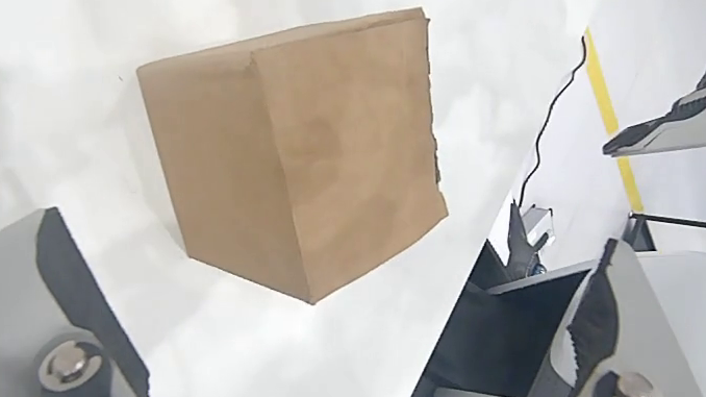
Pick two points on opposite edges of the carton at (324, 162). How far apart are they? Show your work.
Actual size ≈ 11.6 cm
Edge pixels: (147, 191), (435, 144)
Size in pixels = sqrt((435 - 147)^2 + (191 - 144)^2) = 292 px
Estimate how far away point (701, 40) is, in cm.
275.3
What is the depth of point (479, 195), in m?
0.384
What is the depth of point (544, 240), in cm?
163.3
